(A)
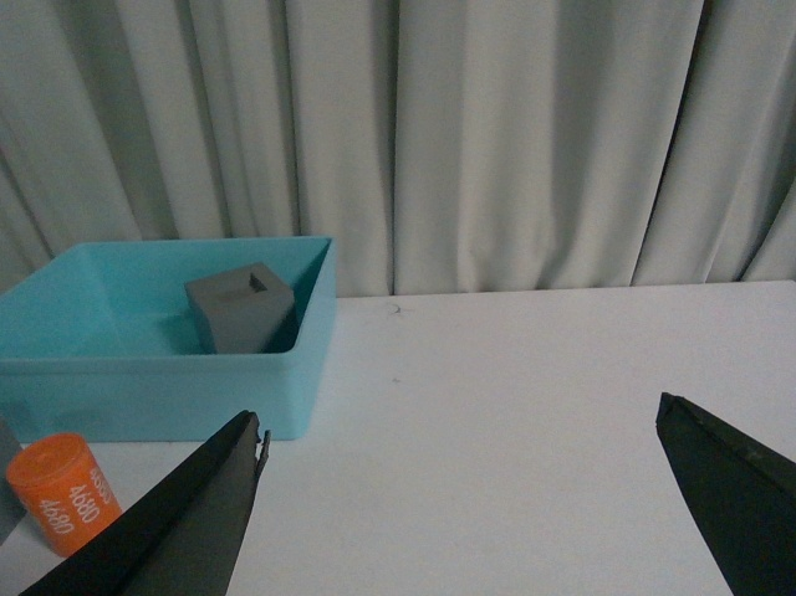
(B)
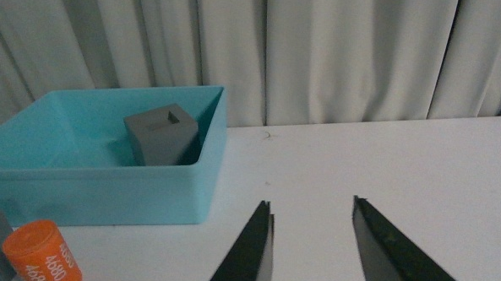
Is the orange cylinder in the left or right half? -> left
